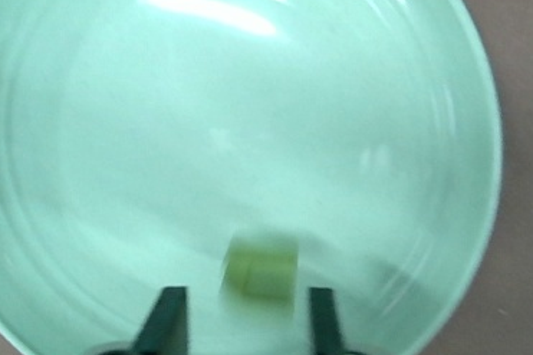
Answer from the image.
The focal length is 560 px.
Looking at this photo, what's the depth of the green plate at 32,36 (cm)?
About 20.2cm.
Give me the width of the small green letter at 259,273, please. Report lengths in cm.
About 2.6cm.
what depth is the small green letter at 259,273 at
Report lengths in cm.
About 20.4cm.
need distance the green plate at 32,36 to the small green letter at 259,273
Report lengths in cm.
About 12.0cm.
